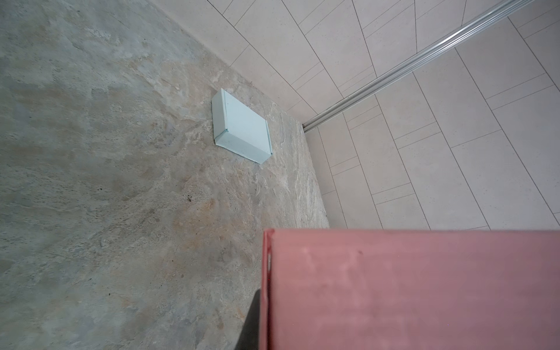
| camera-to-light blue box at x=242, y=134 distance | 0.428 metres. |
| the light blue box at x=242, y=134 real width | 0.166 metres. |
